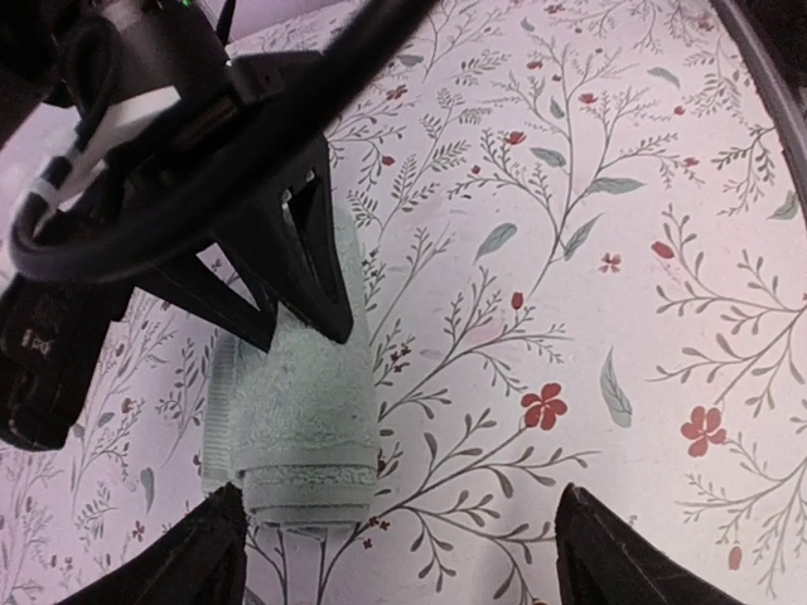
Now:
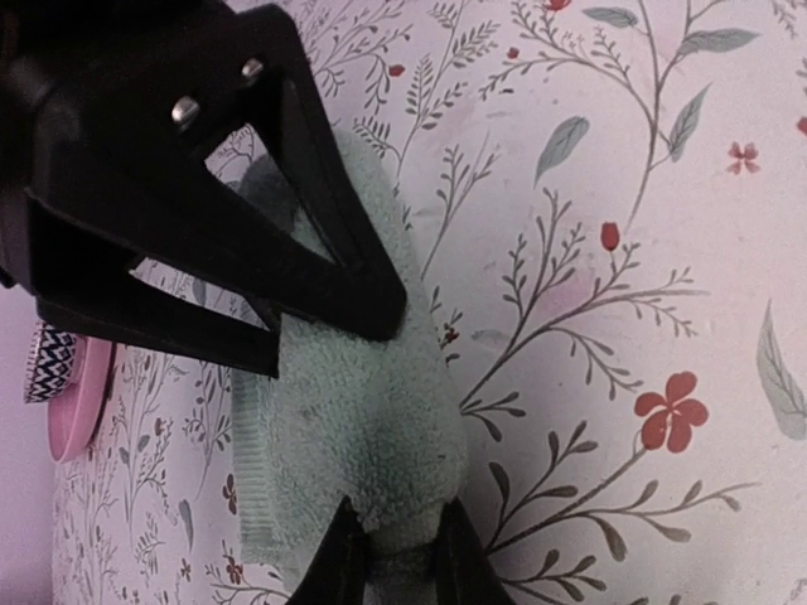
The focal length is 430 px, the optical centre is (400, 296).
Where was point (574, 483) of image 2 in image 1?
[480, 446]
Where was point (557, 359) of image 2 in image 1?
[474, 370]
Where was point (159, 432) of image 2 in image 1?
[127, 410]
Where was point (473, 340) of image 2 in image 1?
[420, 355]
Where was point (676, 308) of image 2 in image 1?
[552, 346]
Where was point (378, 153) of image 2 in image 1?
[365, 220]
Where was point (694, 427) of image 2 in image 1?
[557, 416]
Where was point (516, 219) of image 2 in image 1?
[458, 283]
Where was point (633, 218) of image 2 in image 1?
[533, 291]
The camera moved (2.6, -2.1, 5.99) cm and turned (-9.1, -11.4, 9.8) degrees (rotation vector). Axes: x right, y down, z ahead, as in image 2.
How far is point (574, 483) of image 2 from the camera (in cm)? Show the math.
In image 1: (480, 446)
Lens distortion: too large to triangulate
Estimated depth ~ 9.1 cm
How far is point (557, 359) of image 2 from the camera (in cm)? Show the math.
In image 1: (474, 370)
Lens distortion: too large to triangulate
Estimated depth ~ 10.4 cm
